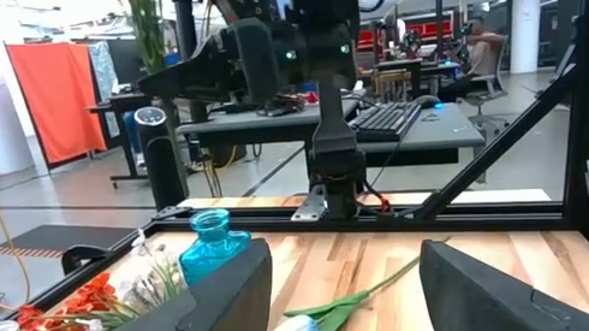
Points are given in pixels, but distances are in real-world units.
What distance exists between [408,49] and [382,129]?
3.126 metres

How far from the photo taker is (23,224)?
350.8 centimetres

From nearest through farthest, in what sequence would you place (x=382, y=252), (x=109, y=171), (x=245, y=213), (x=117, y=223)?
(x=382, y=252) < (x=245, y=213) < (x=117, y=223) < (x=109, y=171)

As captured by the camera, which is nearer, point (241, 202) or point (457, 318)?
point (457, 318)

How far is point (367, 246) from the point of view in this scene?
1.945ft

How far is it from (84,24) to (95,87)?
2.621ft

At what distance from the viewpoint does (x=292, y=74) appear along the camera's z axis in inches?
15.20

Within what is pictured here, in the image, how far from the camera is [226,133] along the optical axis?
1066mm

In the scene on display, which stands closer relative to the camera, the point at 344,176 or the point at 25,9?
the point at 344,176

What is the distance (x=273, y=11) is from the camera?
374mm

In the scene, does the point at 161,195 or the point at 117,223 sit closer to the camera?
the point at 161,195

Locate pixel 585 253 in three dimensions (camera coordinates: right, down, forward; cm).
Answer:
(38.6, 11.6, 48.7)

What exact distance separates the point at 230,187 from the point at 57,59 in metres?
3.310

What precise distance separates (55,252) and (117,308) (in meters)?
2.827

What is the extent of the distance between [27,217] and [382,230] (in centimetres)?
404.2

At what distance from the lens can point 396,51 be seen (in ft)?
12.416

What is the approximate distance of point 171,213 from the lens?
804 mm

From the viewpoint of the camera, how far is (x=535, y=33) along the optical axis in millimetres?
4223

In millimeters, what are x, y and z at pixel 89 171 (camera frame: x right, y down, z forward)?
(-2634, 84, 5119)

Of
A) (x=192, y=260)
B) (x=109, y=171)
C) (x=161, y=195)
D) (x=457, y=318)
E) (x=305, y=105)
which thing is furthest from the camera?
(x=109, y=171)

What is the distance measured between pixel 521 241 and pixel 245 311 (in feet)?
1.902

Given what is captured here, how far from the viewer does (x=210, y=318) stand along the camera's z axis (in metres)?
0.063

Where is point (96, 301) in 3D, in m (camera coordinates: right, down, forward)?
(-0.250, 0.172, 0.491)
